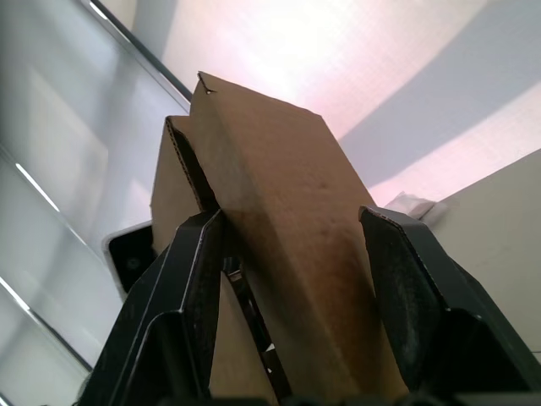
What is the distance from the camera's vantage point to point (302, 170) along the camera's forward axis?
0.348 feet

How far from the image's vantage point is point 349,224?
4.14 inches

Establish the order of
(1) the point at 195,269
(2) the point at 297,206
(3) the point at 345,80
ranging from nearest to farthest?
1. (1) the point at 195,269
2. (2) the point at 297,206
3. (3) the point at 345,80

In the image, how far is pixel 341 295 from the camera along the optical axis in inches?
3.27

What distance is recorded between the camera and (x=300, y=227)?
0.088 m

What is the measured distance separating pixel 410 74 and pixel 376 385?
0.720 metres

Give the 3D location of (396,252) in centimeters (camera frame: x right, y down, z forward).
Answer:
(2.8, 1.1, 7.4)

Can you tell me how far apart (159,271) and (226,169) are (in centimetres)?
3.7

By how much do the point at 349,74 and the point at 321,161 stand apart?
0.698 metres

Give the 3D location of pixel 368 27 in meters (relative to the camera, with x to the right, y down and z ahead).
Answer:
(0.196, -0.346, 0.653)

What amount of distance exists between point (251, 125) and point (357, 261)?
0.168 feet

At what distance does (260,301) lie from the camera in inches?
3.59

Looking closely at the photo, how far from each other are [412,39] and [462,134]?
0.709ft

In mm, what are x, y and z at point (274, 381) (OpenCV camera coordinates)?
(1, 49, 90)

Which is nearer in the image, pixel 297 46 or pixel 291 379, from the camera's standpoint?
pixel 291 379

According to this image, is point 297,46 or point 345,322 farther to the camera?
point 297,46

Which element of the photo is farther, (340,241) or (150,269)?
(340,241)

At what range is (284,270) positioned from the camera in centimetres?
8.1

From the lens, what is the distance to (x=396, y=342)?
73mm

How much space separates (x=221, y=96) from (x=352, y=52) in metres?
0.703

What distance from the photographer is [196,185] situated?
10.5 centimetres

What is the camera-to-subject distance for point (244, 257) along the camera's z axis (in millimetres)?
94

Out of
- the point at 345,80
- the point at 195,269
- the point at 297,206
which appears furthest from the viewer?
the point at 345,80
